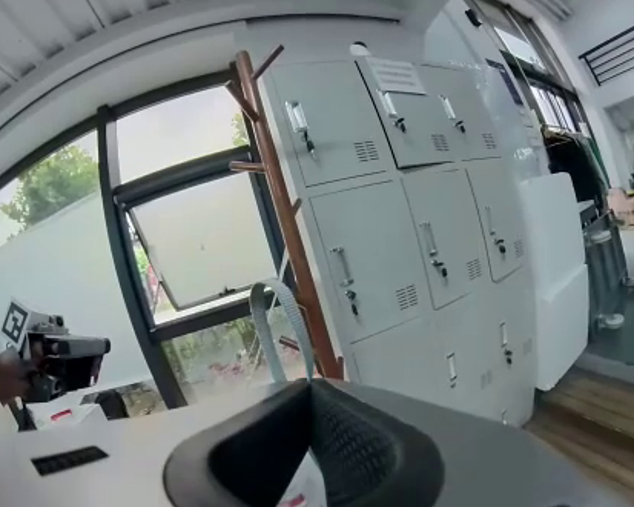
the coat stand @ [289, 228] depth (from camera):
443 millimetres
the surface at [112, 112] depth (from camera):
1194 millimetres
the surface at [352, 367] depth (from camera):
629 millimetres
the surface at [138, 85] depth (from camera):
1143 millimetres
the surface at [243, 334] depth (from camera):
1403 millimetres
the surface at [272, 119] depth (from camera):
631 millimetres
